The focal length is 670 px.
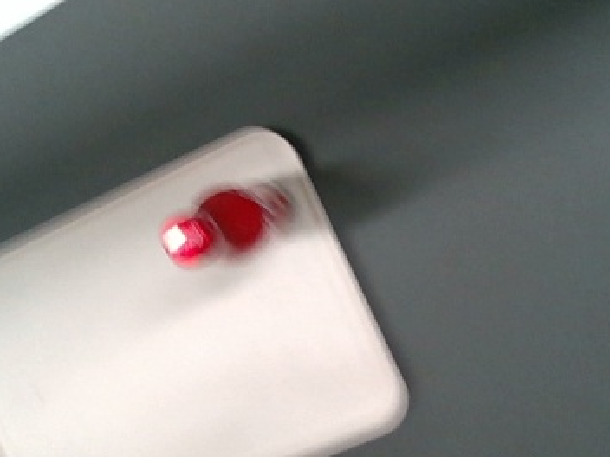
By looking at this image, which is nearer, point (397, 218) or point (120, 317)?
point (397, 218)

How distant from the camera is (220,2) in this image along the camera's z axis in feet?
1.763

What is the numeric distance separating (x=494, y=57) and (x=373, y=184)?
0.135m

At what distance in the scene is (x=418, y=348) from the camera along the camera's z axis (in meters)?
0.546

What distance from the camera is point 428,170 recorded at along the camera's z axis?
0.530m

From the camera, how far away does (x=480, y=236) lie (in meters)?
0.529

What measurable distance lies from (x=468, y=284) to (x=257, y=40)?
10.21 inches

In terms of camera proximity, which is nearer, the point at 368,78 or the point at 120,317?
the point at 368,78

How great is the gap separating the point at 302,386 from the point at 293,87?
0.250m

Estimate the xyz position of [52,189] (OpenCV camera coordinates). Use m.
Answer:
(-0.212, -0.033, 0.575)

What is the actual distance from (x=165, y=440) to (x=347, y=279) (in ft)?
0.720

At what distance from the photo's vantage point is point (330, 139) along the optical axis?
53.9 cm

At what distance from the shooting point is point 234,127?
0.548 m

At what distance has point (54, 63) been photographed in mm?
561

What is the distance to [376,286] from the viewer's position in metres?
0.544

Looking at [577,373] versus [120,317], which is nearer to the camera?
[577,373]

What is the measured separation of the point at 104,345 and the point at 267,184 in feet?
0.664

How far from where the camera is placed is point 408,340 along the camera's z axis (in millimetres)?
546

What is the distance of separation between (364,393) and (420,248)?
0.132 m

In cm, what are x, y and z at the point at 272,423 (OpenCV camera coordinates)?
(-2.7, 16.9, 57.5)

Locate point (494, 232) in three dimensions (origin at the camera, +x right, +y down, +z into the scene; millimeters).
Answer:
(152, 4, 527)
